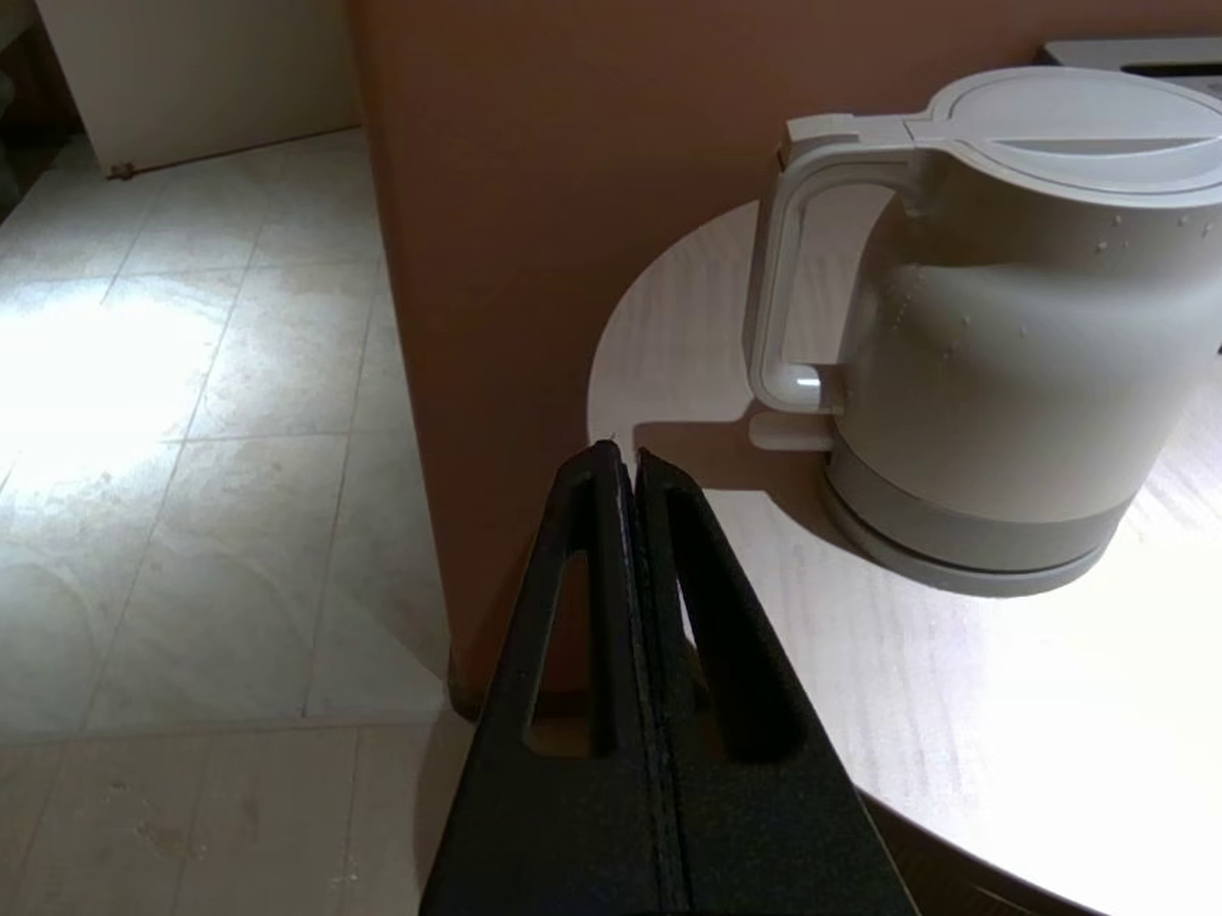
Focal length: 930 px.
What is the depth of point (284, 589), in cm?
131.2
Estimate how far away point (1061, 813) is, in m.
0.348
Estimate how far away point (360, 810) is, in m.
1.091
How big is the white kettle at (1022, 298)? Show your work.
True size ~ 18.0 cm
Edge pixels: (782, 164), (1189, 392)
Size in pixels = sqrt((1189 - 782)**2 + (392 - 164)**2) = 467 px
